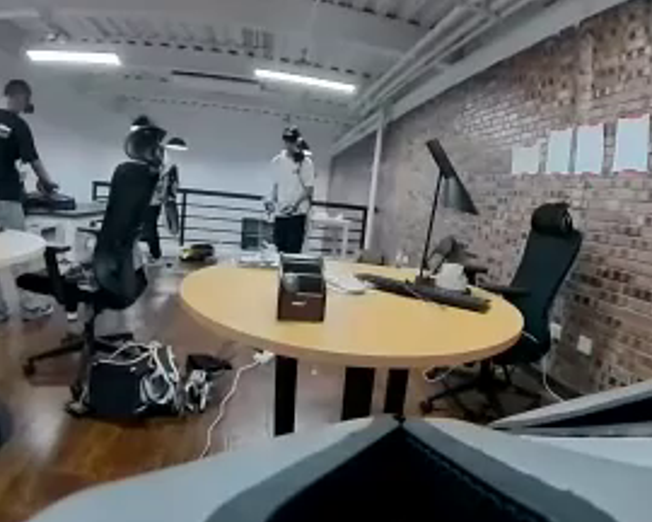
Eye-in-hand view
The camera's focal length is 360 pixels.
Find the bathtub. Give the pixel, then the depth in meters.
bathtub not found
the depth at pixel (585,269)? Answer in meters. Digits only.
1.79
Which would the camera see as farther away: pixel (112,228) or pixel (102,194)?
pixel (102,194)
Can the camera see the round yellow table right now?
yes
